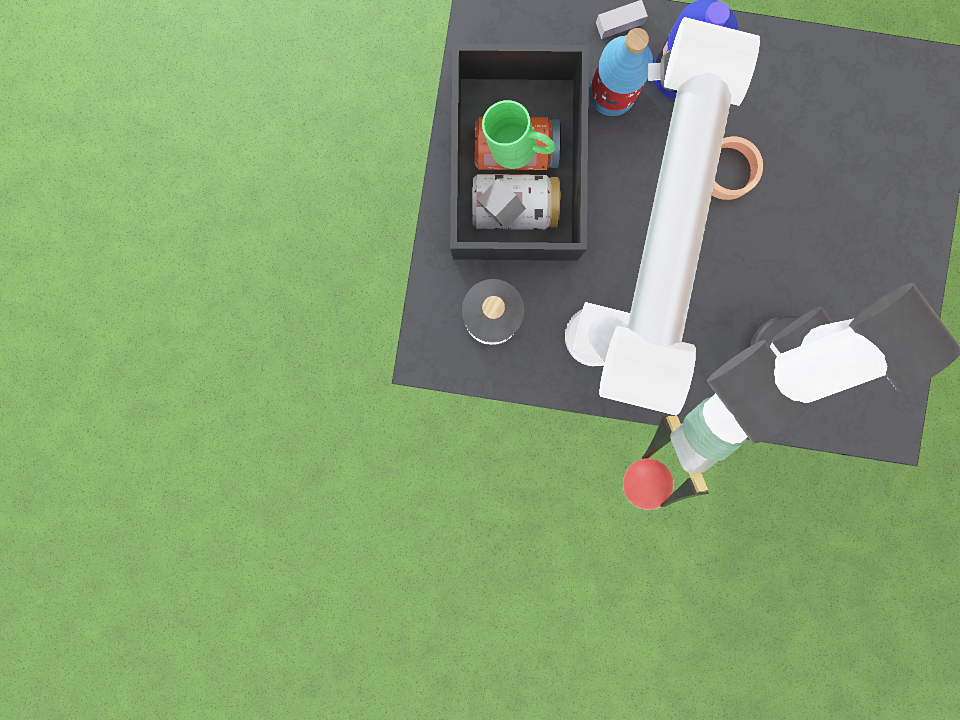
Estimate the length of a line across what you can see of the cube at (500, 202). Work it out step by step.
True size ~ 6.0 cm
Opposite edges: (487, 189), (515, 217)
Size in pixels = sqrt((515 - 487)**2 + (217 - 189)**2) = 40 px
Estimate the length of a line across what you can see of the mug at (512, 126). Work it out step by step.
True size ~ 10.0 cm
Opposite edges: (500, 101), (529, 161)
Size in pixels = sqrt((529 - 500)**2 + (161 - 101)**2) = 67 px
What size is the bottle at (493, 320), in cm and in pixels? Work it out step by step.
True size ~ 9.1 cm
Opposite edges: (493, 279), (493, 344)
Size in pixels = 344 - 279 = 65 px
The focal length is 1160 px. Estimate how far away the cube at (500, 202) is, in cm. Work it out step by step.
Depth = focal length * true size / size in pixels = 1160 * 6.0 / 40 = 174.0 cm
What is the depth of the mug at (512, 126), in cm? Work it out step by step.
Depth = focal length * true size / size in pixels = 1160 * 10.0 / 67 = 173.1 cm
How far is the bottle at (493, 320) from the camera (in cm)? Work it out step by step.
Depth = focal length * true size / size in pixels = 1160 * 9.1 / 65 = 162.4 cm
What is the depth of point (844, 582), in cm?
254.1
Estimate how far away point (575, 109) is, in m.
1.81
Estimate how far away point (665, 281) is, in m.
1.15
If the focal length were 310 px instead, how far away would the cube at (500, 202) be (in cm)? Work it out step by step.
Depth = focal length * true size / size in pixels = 310 * 6.0 / 40 = 46.5 cm
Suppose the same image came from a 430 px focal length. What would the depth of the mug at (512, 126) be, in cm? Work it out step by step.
Depth = focal length * true size / size in pixels = 430 * 10.0 / 67 = 64.2 cm
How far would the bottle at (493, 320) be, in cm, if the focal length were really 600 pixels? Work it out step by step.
Depth = focal length * true size / size in pixels = 600 * 9.1 / 65 = 84.0 cm
